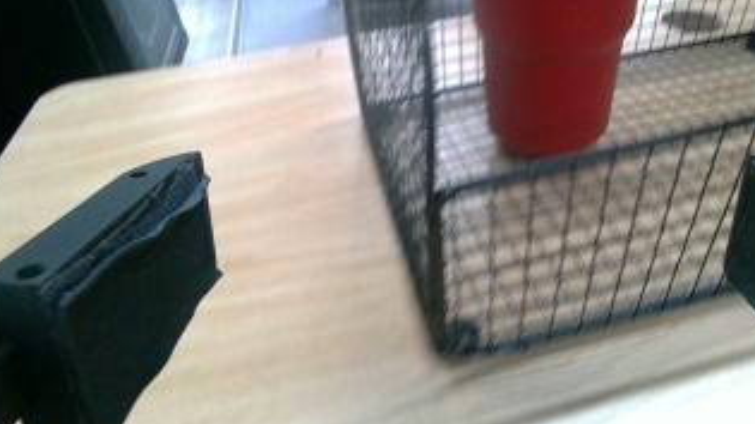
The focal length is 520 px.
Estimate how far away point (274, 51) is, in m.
0.46
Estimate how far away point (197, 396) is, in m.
0.21
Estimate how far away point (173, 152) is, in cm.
35.4
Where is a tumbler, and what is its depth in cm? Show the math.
Position in the image: (554, 8)
Opposite edges: (475, 16), (633, 16)
Apparent span = 633 - 475 = 158 px
Real span: about 7.6 cm
Depth = focal length * real span / apparent span = 520 * 7.6 / 158 = 25.0 cm
